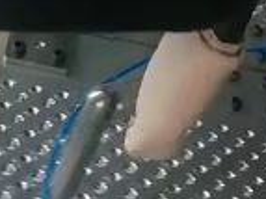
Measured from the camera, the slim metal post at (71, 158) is 22.6 cm away.
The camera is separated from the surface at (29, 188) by 34.7 cm.
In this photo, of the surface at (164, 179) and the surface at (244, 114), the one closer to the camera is the surface at (164, 179).
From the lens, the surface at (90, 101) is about 20.3 cm away.
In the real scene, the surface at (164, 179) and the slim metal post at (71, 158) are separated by 16.8 cm, point to point.
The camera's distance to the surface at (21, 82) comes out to 39.8 cm.
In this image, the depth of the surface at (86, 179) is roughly 36.6 cm.
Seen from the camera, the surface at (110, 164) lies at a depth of 37.9 cm.
